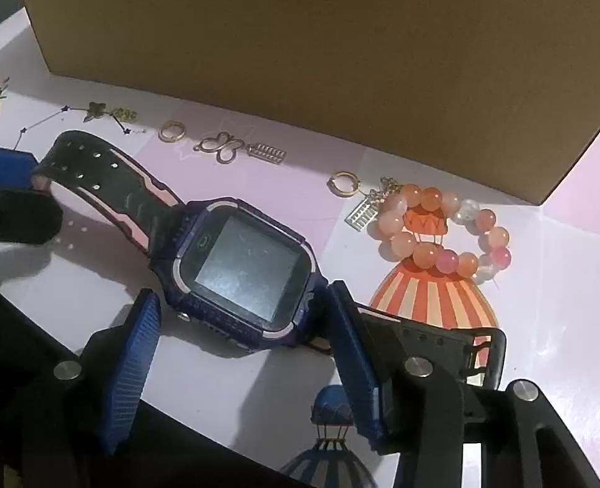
charm visible? Answer yes or no.
Answer: yes
Find the purple smartwatch. Give the pixel, then the depth in inches. Not visible? Then just say 'not visible'.
Answer: column 244, row 268, 5 inches
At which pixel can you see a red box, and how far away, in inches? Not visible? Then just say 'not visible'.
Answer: not visible
